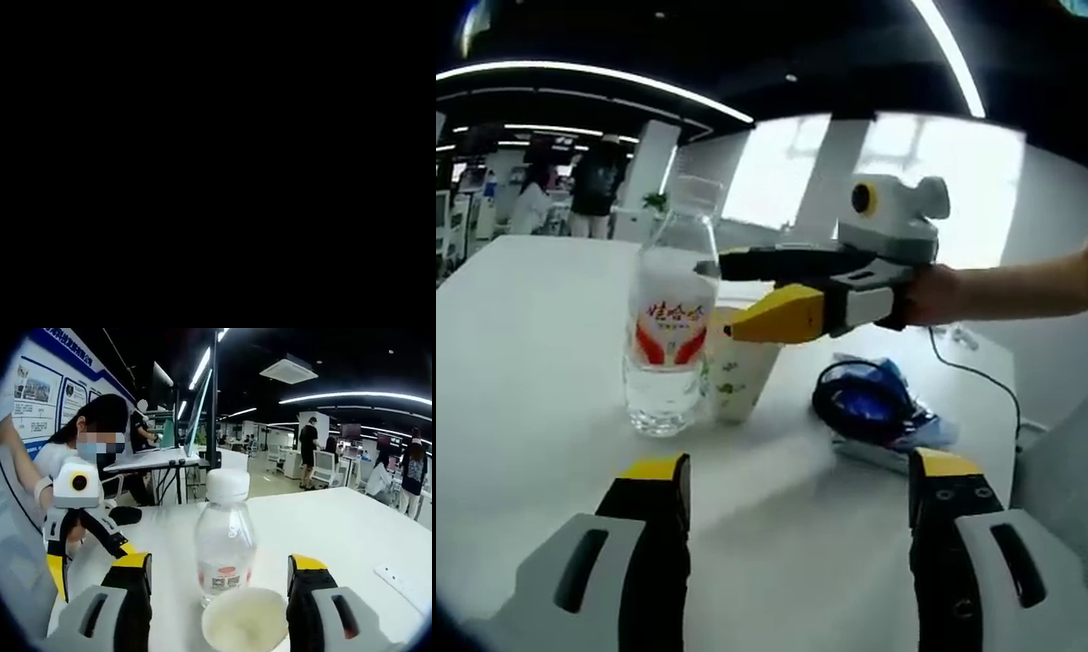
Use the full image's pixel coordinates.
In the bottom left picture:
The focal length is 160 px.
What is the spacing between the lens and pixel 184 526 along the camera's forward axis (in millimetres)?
359

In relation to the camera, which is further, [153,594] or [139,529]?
[139,529]

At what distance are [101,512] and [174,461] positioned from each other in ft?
0.713

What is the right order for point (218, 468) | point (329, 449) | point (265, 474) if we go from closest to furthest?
point (218, 468), point (329, 449), point (265, 474)

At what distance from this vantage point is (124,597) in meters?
0.055

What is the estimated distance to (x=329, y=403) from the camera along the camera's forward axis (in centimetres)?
342.2

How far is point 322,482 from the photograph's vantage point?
2.159 metres

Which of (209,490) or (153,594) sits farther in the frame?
(153,594)

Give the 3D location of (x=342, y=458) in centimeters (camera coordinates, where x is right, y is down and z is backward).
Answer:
(258.7, -63.2, -240.0)

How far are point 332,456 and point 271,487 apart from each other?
135.7cm

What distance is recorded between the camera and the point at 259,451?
16.477 feet

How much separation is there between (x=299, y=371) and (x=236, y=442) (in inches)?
126.24

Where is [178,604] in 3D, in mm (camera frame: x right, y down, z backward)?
(-51, 154, -166)

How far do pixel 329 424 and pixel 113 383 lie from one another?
6223mm

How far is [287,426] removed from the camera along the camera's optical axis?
4758 millimetres

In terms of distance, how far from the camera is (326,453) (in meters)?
1.981

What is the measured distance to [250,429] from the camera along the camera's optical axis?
16.198 feet
